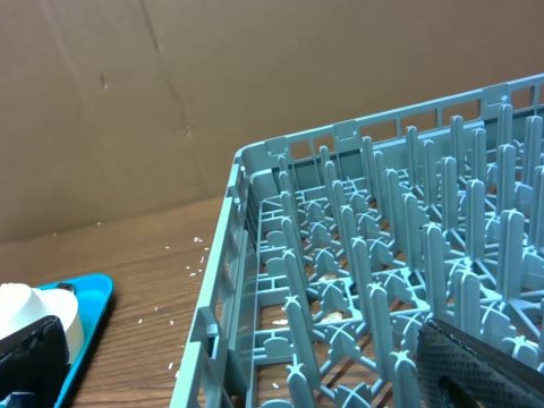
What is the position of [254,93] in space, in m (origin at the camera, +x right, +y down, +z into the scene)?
(-0.028, -0.170, 0.565)

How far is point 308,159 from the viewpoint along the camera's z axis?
0.52 metres

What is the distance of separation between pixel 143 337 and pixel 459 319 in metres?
0.29

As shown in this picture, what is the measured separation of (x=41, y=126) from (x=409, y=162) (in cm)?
56.9

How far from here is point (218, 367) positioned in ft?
0.73

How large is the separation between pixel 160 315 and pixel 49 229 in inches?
16.82

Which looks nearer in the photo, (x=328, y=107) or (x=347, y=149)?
(x=347, y=149)

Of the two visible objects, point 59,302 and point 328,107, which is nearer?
point 59,302

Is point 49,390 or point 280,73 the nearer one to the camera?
point 49,390

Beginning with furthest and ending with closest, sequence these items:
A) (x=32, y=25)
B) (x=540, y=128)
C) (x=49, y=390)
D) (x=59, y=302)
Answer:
(x=32, y=25), (x=540, y=128), (x=59, y=302), (x=49, y=390)

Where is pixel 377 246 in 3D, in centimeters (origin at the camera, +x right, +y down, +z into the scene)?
(10.1, 4.1, 36.3)

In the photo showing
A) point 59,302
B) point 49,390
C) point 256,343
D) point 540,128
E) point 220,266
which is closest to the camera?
point 49,390

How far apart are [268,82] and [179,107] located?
0.14 meters

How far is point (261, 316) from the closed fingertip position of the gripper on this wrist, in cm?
27.2

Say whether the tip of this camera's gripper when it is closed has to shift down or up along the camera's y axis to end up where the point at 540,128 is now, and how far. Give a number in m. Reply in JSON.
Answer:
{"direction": "up", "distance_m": 0.111}

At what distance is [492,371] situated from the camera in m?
0.07

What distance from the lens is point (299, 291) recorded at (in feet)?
1.02

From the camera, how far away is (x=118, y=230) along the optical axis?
615 millimetres

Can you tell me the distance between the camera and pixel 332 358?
0.917 ft

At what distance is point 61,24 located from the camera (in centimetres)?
50.8

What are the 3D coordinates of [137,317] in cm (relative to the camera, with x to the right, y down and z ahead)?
(-15.0, 12.7, 39.8)

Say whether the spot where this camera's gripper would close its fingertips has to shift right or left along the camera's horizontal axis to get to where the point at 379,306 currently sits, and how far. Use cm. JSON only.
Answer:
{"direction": "right", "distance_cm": 7.2}

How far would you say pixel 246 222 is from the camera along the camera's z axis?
413mm

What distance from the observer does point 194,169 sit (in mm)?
620

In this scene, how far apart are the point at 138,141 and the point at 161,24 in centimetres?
18.5

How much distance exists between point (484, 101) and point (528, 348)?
333 millimetres

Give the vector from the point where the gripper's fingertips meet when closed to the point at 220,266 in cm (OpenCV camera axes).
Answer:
(-3.0, 1.2, 17.8)
